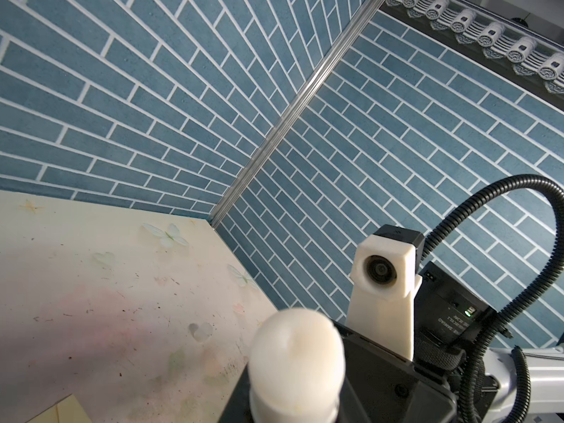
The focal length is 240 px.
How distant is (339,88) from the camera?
0.765 m

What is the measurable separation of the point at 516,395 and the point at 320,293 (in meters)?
0.528

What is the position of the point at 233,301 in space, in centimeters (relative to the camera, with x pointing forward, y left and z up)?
(58.8, 12.2, -21.4)

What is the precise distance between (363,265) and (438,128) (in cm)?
67.8

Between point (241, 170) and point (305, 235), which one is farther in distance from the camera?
point (241, 170)

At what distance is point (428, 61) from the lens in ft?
2.210

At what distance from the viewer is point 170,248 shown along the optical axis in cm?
58.0

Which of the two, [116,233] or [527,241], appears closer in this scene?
[116,233]

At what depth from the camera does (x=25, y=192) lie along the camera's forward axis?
449 millimetres

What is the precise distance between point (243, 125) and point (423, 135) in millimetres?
507

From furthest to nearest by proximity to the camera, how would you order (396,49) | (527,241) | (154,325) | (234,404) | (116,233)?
(396,49)
(527,241)
(116,233)
(154,325)
(234,404)

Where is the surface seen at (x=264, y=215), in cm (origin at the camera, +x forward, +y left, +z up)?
(81.9, 6.0, -1.8)

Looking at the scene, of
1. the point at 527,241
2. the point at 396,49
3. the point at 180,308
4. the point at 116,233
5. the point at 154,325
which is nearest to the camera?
the point at 154,325

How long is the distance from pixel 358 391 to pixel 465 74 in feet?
2.612

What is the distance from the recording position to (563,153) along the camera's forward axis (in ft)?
1.754

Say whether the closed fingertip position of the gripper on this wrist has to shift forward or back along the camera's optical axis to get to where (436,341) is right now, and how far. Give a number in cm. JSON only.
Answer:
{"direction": "forward", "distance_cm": 8.6}

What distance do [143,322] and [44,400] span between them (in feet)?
0.479

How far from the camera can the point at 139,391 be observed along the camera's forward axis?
305 millimetres

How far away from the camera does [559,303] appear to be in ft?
1.641

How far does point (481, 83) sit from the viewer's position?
617 millimetres

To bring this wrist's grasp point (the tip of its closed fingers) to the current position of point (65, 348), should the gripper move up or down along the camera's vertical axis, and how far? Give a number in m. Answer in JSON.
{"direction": "down", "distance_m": 0.100}

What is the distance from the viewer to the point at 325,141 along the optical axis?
76.4 centimetres

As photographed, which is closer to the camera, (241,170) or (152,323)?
(152,323)

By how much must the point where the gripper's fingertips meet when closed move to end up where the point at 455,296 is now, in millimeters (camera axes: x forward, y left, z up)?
(87, -134, -4)

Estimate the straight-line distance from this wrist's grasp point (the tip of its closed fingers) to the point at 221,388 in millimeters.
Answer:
384

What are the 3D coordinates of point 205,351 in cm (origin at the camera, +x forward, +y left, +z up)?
(42.2, 13.9, -24.0)

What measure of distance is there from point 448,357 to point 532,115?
2.284ft
